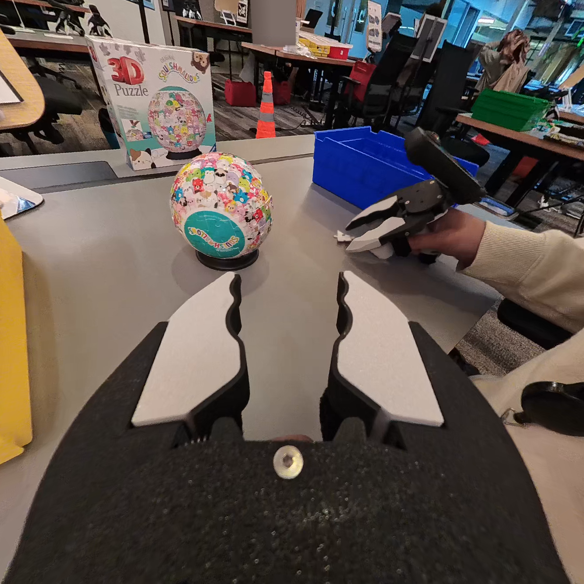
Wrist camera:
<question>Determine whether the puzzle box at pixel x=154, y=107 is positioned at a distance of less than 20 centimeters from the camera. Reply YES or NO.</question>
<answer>NO</answer>
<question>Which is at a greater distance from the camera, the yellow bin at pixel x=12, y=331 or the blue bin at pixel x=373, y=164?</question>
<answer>The blue bin</answer>
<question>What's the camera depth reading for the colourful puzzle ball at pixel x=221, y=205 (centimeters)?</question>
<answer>Approximately 26.1 centimeters</answer>
